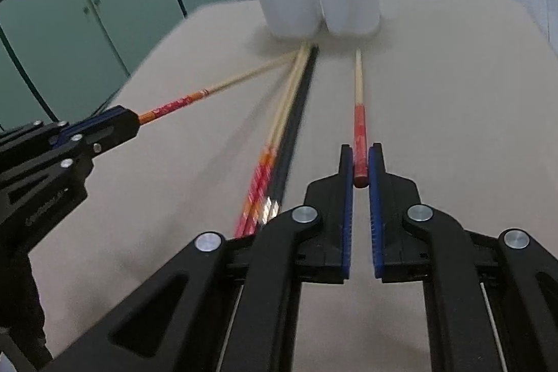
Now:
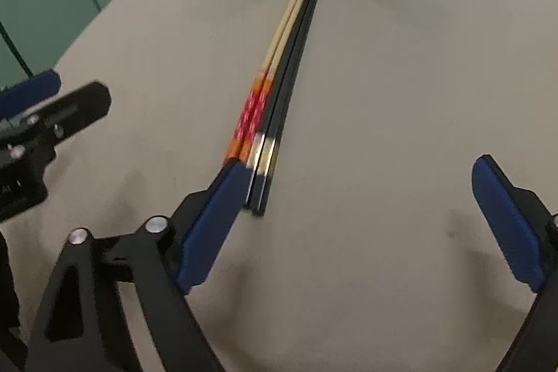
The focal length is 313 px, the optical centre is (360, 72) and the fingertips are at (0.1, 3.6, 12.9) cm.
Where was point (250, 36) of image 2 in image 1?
[257, 114]
